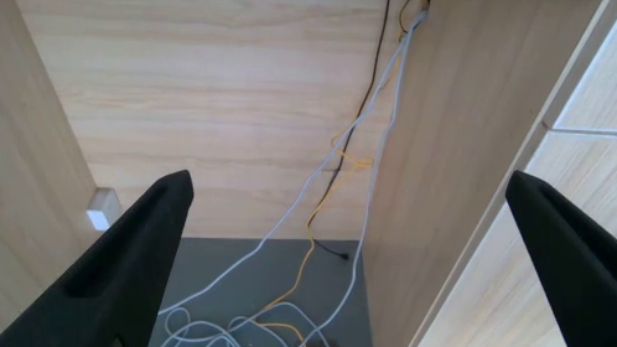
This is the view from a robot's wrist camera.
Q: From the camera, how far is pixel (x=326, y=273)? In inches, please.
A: 45.0
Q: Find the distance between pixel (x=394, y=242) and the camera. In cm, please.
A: 86.3
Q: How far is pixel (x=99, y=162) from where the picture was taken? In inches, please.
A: 40.8
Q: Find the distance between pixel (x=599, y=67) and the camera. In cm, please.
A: 33.4
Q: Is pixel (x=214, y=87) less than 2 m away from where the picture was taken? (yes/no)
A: Yes.
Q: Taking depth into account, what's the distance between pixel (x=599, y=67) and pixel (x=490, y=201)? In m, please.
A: 0.194
